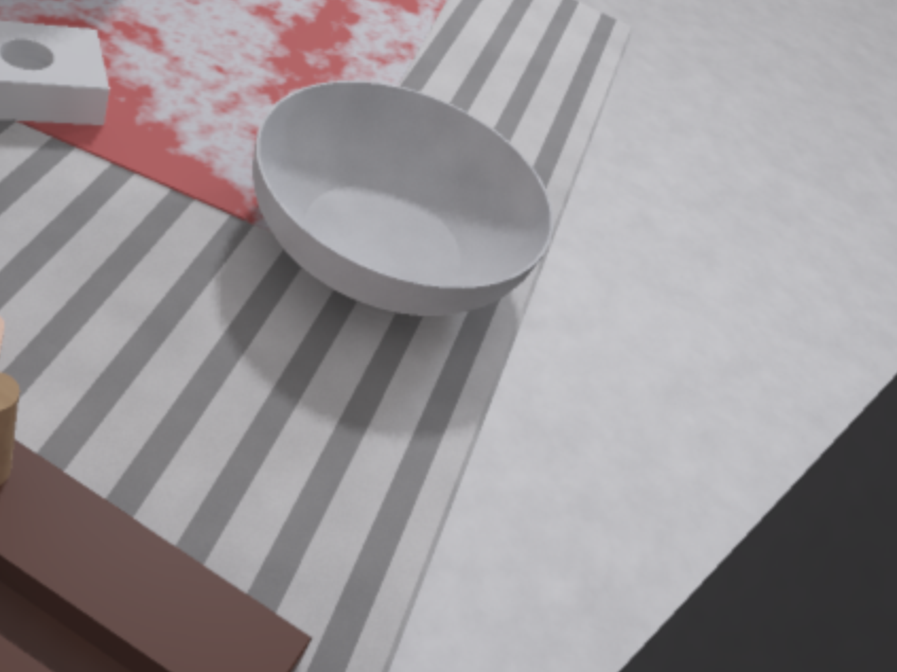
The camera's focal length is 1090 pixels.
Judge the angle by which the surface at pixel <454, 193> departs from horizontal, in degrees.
35 deg
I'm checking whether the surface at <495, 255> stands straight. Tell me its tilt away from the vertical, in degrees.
53 deg
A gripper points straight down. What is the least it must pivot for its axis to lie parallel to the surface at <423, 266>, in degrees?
90 deg
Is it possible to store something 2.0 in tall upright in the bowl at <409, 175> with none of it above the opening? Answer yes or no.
No
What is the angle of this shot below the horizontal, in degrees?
43 deg
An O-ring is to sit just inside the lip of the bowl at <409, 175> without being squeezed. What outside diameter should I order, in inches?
4.2 in
